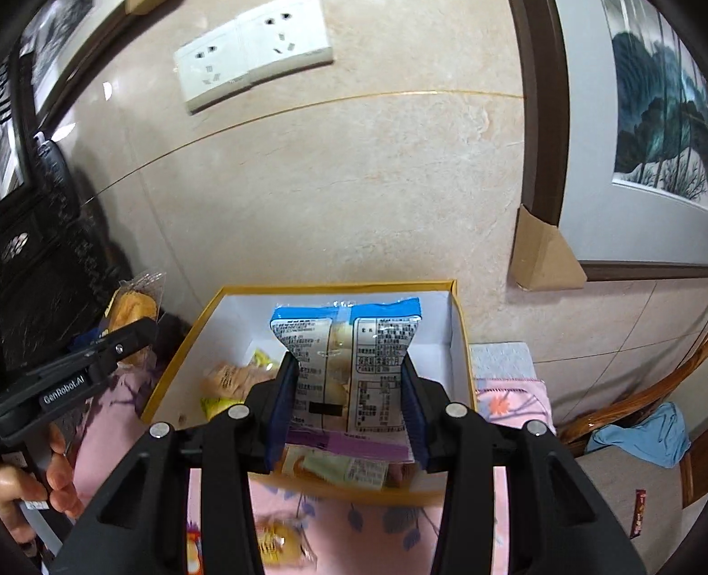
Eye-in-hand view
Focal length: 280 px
Is the point at x=296, y=294 less than 64cm from the camera?
Options: Yes | No
-> Yes
Work out how far the point at x=482, y=412 is from the point at x=296, y=294.
Options: 28cm | 7cm | 17cm | 11cm
-> 28cm
Estimate the distance from the camera to the point at x=482, y=412.
Options: 138cm | 49cm | 82cm | 29cm
-> 29cm
Tell me: the point at x=557, y=242 or the point at x=309, y=250, which is nearer the camera?
Options: the point at x=557, y=242 | the point at x=309, y=250
-> the point at x=557, y=242
How far does the point at x=340, y=438 lie from the point of view of this shot?
Options: 17cm | 7cm | 11cm
-> 11cm
what is distance of the point at x=412, y=350 to the camera
Options: 21cm | 127cm | 70cm | 38cm
-> 38cm
What's the length of the vector from the point at x=309, y=250 to the point at x=412, y=350?
Options: 20cm | 9cm | 43cm
-> 20cm
